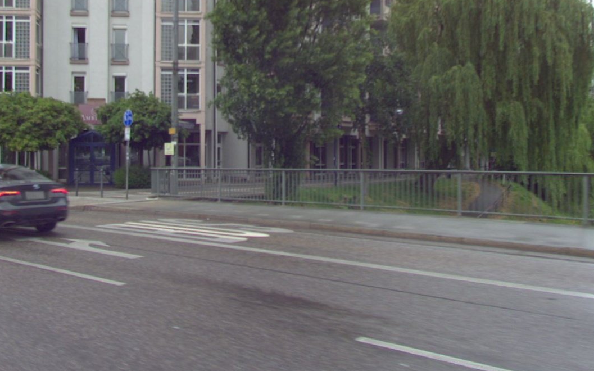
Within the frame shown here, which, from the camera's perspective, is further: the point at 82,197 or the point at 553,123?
the point at 553,123

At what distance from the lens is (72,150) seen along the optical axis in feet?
92.9

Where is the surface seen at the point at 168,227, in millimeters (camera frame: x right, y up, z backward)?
(-2792, -891, -11979)

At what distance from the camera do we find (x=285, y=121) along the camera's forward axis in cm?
2131

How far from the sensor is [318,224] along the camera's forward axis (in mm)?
12004

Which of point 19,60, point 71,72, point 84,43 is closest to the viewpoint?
point 19,60

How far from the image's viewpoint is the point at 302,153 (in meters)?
23.1

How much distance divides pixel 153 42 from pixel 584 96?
26185 mm

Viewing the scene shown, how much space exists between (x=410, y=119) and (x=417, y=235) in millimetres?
20826

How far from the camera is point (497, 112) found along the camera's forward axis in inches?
1304

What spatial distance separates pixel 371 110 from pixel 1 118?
737 inches

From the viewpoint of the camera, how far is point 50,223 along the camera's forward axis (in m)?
8.86

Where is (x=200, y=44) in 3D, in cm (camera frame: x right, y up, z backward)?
(-550, 777, -3100)

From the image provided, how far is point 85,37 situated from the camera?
31.0m

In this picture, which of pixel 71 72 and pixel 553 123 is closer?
pixel 71 72

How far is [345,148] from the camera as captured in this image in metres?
46.5

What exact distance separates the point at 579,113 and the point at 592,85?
2223 mm

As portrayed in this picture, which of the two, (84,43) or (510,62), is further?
(84,43)

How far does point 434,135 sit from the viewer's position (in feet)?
106

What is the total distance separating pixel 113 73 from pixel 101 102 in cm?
245

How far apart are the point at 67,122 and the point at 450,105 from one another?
20.5 metres

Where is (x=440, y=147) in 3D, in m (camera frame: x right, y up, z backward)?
(8.07, 2.16, -33.50)

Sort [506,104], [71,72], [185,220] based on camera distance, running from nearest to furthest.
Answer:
[185,220], [71,72], [506,104]
